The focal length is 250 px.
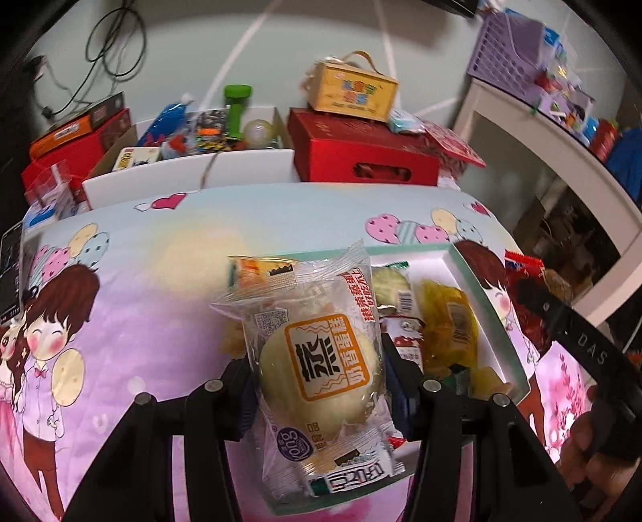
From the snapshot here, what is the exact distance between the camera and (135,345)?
7.35 inches

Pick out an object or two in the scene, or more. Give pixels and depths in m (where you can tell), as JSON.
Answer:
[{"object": "yellow wrapped snack", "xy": [449, 321], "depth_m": 0.210}, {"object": "cartoon-printed tablecloth", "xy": [160, 289], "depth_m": 0.229}, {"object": "orange-topped packet", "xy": [261, 269]}, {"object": "small red-and-white packet", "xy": [405, 345], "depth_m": 0.210}, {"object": "pale round cake", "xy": [387, 283], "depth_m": 0.258}, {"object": "clear-wrapped steamed cake", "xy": [321, 361]}]

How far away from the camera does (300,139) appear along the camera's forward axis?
47.0 centimetres

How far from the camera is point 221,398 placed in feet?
0.232

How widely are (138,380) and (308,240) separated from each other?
9.93 inches

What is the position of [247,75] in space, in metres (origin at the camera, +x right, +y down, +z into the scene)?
(-0.187, -0.518, 0.460)

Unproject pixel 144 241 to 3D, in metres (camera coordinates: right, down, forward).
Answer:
(-0.229, -0.046, 0.261)

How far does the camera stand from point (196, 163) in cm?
33.8

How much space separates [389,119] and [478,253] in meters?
0.440

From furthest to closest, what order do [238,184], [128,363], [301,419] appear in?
[238,184]
[128,363]
[301,419]

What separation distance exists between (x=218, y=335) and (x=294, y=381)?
0.161m

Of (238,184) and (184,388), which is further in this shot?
(238,184)

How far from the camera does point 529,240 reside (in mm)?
1210

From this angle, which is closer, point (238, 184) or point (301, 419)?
point (301, 419)

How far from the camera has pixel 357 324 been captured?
3.69 inches

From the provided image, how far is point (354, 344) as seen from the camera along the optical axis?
0.290ft

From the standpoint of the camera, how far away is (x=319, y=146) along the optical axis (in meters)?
0.420

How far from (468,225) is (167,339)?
48.1 cm
